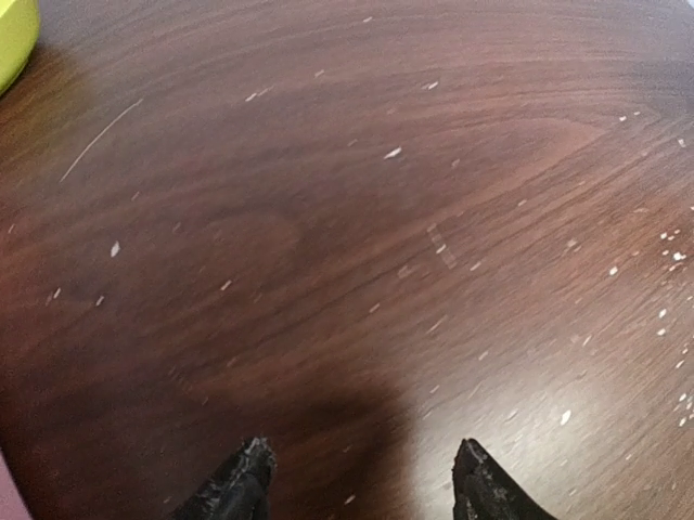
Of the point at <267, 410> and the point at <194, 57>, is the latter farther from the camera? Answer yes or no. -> Yes.
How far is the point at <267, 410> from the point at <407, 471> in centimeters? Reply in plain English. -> Approximately 5.4 cm.
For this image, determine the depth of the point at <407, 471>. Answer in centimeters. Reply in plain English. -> I'd estimate 11.5 cm.
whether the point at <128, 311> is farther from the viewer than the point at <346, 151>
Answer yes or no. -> No.
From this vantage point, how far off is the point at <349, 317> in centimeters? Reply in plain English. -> Its depth is about 12.8 cm.
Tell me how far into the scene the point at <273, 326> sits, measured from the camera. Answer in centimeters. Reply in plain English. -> Its depth is about 12.5 cm.
